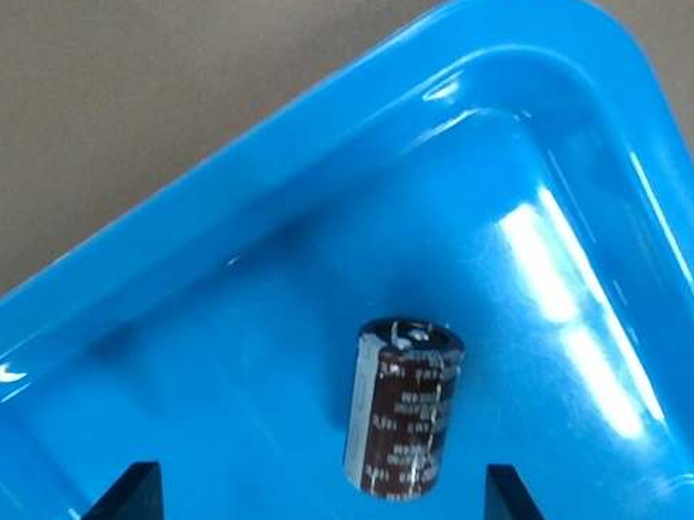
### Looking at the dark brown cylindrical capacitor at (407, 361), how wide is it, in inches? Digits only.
1.0

